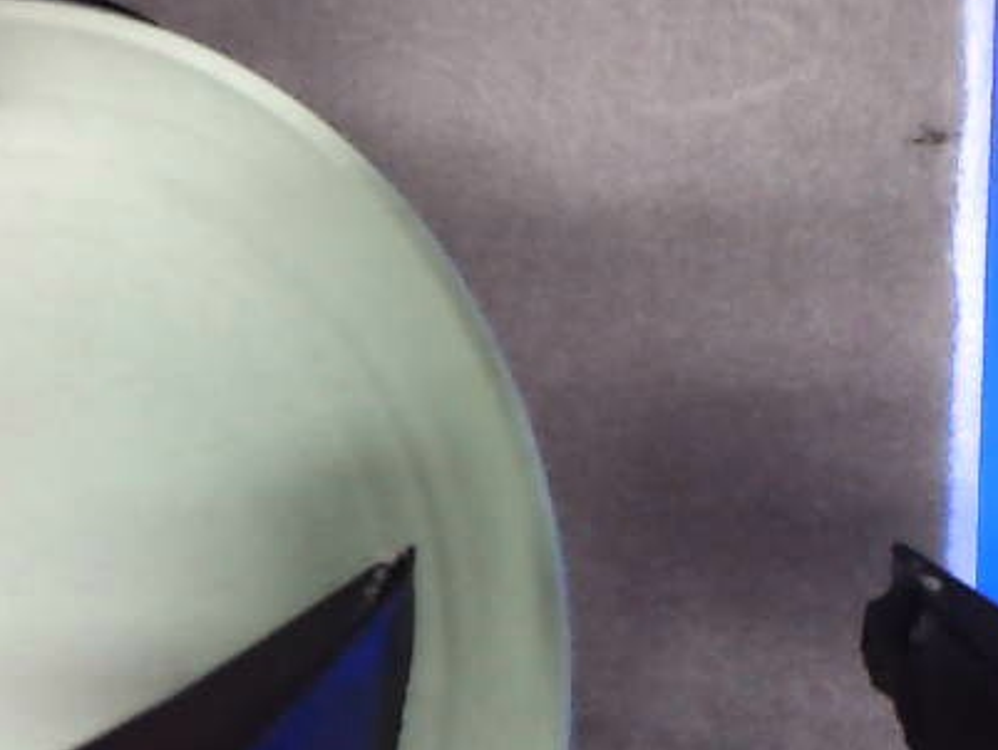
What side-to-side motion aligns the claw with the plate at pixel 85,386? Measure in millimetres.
left by 77 millimeters
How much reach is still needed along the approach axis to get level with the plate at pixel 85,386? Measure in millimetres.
28 millimeters
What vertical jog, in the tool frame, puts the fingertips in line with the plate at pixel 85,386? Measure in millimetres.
up by 14 millimeters
